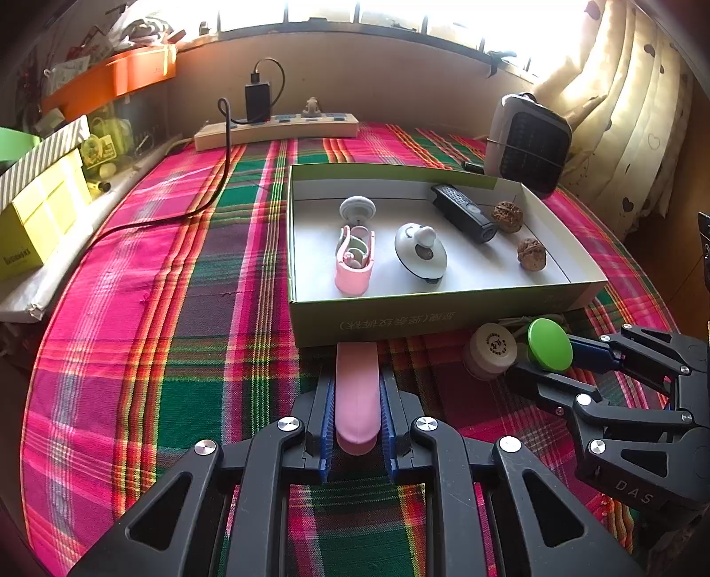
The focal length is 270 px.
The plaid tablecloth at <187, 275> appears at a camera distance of 160 millimetres.
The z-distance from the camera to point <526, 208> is 237 millimetres.
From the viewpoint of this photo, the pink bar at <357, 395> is 100 millimetres away.
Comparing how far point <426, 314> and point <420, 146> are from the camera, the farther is point <420, 146>.
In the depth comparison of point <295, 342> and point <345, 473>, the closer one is point <345, 473>.
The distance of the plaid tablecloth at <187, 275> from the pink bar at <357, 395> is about 140 millimetres.
